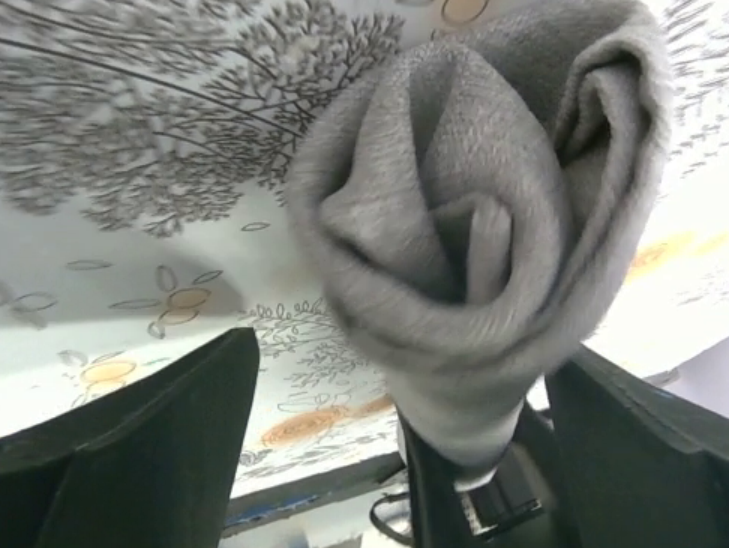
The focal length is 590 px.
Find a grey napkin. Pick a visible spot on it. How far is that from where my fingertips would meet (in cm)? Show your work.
Where the fingertips would meet: at (398, 344), depth ≈ 14.9 cm
Grey napkin: at (473, 185), depth ≈ 9.3 cm
Forward = object depth − fingertip depth = 9.3 − 14.9 = -5.6 cm
Right of the fingertips ≈ 1.2 cm
Down from the fingertips ≈ -3.2 cm
Straight-line distance = √(forward² + right² + down²) = √((-5.6)² + 1.2² + (-3.2)²) = 6.6 cm
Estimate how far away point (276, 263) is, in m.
0.14
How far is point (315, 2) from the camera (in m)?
0.08
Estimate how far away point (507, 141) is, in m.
0.09
